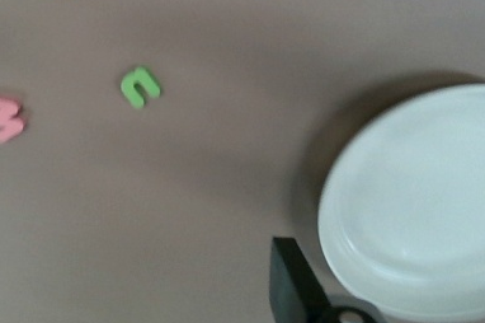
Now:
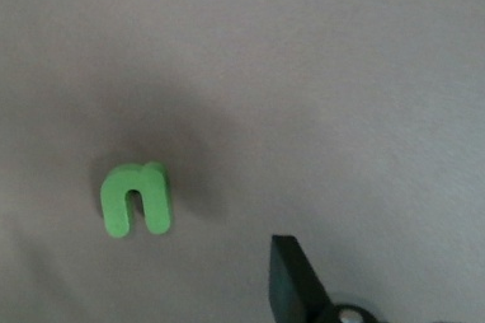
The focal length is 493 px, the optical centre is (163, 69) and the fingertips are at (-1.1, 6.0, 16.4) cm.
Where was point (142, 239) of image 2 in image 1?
[153, 102]
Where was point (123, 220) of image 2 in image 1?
[138, 98]
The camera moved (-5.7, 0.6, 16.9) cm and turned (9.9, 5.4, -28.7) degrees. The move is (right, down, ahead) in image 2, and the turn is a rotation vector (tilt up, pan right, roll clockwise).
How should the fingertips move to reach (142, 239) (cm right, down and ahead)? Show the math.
In image 1: (153, 102)
Lens distortion: small
With the camera's turn undone = (153, 102) rotated by (-9.9, -5.4, 28.7) degrees = (71, 166)
Shift in y = 166 - 239 = -73 px
Pixels from centre = 166 - 69 = 97 px
Depth = (focal length · move down - pixels from centre · move ahead) / shift = (493 · 0.6 - 97 · 16.9) / (-73) = (295.8 - 1639.3) / (-73) = -1343.5 / (-73) = 18.4 cm
Right of the camera = (x - centre x) · depth / focal length = (142 - 163) · 18.4 / 493 = -0.8 cm
Down from the camera = (y - centre y) · depth / focal length = (239 - 69) · 18.4 / 493 = 6.3 cm
Offset = (right, down, depth) - fingertips = (-0.8, 6.3, 18.4) - (-1.1, 6.0, 16.4) = (0.3, 0.3, 2.0) cm
Between the fingers? no
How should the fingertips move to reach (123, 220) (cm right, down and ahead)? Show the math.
In image 1: (138, 98)
Lens distortion: small
With the camera's turn undone = (138, 98) rotated by (-9.9, -5.4, 28.7) degrees = (59, 154)
Shift in y = 154 - 220 = -66 px
Pixels from centre = 154 - 69 = 85 px
Depth = (focal length · move down - pixels from centre · move ahead) / shift = (493 · 0.6 - 85 · 16.9) / (-66) = (295.8 - 1436.5) / (-66) = -1140.7 / (-66) = 17.3 cm
Right of the camera = (x - centre x) · depth / focal length = (123 - 163) · 17.3 / 493 = -1.4 cm
Down from the camera = (y - centre y) · depth / focal length = (220 - 69) · 17.3 / 493 = 5.3 cm
Offset = (right, down, depth) - fingertips = (-1.4, 5.3, 17.3) - (-1.1, 6.0, 16.4) = (-0.3, -0.7, 0.9) cm
Between the fingers? maybe
